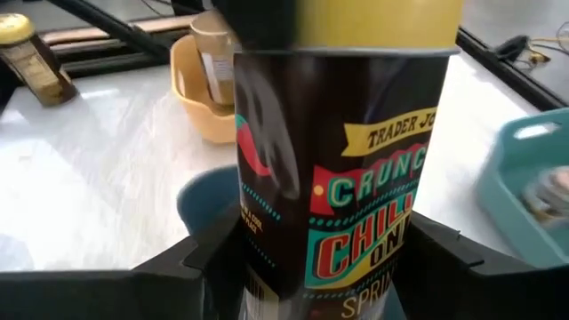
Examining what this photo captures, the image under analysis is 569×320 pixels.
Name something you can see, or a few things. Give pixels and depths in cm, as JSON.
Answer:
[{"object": "yellow-lidded chili-onion jar", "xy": [347, 169], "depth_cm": 6.1}]

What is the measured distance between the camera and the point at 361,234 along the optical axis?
0.068 meters

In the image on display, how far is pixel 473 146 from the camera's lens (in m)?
0.364

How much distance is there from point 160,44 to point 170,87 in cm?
7.5

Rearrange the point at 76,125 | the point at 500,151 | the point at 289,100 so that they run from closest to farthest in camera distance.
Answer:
the point at 289,100, the point at 500,151, the point at 76,125

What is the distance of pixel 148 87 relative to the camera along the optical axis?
1.446ft

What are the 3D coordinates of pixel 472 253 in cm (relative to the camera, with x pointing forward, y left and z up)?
(6.4, -4.2, -2.1)

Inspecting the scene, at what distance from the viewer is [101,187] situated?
0.328m

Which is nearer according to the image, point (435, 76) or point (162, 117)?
point (435, 76)

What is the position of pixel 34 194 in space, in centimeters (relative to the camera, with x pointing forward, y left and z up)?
(32.1, 28.6, -3.7)

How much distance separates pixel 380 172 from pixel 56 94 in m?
0.488

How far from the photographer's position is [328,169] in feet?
0.200

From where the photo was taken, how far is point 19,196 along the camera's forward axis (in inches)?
12.55

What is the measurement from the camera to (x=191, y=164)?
347 millimetres

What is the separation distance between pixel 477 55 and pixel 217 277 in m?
0.569

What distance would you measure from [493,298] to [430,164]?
32.3 cm

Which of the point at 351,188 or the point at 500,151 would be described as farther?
the point at 500,151

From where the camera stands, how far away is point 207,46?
0.317 m
